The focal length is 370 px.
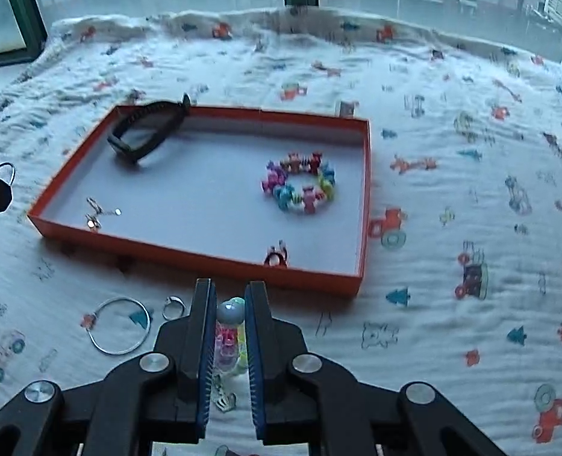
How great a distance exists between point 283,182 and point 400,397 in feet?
0.918

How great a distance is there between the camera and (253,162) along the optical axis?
0.367 meters

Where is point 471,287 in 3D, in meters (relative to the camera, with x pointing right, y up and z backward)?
(0.155, -0.051, -0.269)

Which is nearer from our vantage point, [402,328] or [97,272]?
[402,328]

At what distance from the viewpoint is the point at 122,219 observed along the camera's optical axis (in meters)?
0.322

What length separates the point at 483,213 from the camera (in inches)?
12.46

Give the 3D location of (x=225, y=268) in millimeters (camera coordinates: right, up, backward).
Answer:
(-40, -30, -269)

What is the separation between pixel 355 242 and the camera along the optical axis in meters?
0.302

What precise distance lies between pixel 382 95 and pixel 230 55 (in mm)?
243

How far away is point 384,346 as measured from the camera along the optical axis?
9.66 inches

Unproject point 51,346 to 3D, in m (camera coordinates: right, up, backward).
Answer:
(-0.175, -0.098, -0.239)

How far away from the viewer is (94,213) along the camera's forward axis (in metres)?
0.327

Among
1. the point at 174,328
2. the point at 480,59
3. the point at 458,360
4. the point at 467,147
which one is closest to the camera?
the point at 174,328

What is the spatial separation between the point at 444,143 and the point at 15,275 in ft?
1.524

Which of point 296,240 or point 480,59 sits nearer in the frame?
point 296,240

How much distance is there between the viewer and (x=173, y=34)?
0.571 m

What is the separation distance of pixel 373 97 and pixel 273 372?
0.428m

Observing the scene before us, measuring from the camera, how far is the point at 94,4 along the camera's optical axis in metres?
0.583

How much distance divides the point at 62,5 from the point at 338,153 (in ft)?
2.259

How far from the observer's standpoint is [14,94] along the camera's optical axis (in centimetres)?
50.0

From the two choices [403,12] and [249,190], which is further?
[403,12]

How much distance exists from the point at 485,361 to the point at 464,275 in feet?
0.247

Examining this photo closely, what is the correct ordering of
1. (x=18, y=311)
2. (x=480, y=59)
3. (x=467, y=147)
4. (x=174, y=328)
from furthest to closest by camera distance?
(x=480, y=59) → (x=467, y=147) → (x=18, y=311) → (x=174, y=328)
